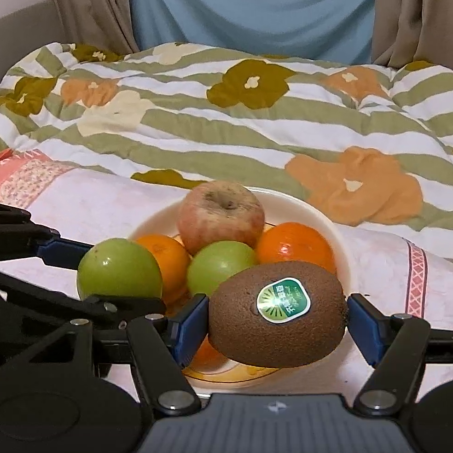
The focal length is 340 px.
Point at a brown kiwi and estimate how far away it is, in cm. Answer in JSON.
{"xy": [277, 317], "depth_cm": 12.1}
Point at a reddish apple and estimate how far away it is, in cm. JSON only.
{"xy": [220, 216], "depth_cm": 24.9}
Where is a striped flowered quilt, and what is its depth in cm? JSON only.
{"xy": [270, 119], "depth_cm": 80.5}
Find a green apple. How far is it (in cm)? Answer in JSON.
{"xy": [220, 264], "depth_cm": 21.4}
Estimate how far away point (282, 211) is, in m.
0.314
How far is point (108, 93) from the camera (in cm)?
96.0
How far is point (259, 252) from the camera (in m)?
0.255
